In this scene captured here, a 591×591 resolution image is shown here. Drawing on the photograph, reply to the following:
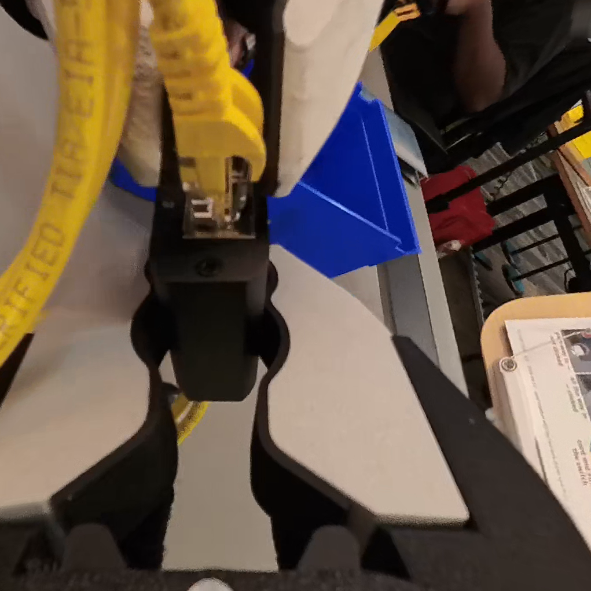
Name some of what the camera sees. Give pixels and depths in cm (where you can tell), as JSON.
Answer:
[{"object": "blue bin", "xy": [345, 208]}, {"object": "small black switch", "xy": [210, 328], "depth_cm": 9.3}, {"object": "yellow ethernet plug", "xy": [210, 105], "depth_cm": 6.2}]

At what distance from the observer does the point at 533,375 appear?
0.44 metres

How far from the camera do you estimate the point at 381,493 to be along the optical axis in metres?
0.07

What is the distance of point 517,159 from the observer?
1160mm

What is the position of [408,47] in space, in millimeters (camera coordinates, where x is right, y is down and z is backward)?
(271, -631, -1239)

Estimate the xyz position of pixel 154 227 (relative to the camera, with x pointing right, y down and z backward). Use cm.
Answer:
(-2.7, -1.3, -8.3)

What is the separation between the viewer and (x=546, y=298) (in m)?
0.48

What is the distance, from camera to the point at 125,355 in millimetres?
83

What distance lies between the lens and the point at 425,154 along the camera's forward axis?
1.43 m

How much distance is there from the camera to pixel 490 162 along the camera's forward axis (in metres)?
4.26

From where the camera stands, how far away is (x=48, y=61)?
1.125 ft
